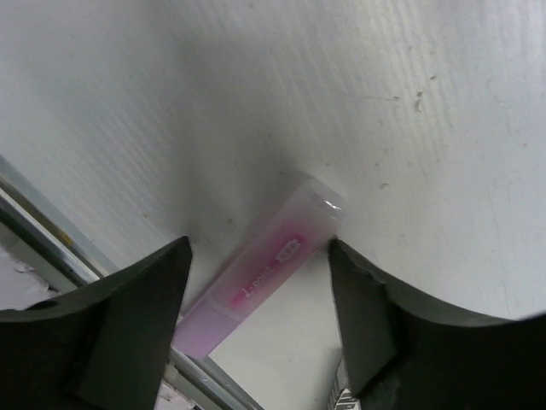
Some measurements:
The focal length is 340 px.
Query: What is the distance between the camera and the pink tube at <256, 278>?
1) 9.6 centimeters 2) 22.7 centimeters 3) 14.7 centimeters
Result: 3)
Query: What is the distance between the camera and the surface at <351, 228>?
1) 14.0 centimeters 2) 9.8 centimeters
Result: 1)
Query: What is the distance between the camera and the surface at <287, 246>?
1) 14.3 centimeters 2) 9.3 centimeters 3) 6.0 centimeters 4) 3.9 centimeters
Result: 1)
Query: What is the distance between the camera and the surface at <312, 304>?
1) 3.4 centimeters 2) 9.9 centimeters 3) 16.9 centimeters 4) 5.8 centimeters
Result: 3)
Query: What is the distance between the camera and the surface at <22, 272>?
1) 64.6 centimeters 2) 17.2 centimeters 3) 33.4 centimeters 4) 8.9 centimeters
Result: 2)
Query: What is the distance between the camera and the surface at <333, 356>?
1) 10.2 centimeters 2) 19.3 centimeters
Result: 2)
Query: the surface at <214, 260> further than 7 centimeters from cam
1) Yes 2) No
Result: 1)
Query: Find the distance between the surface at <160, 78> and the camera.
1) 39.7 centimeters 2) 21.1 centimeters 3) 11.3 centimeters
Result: 3)
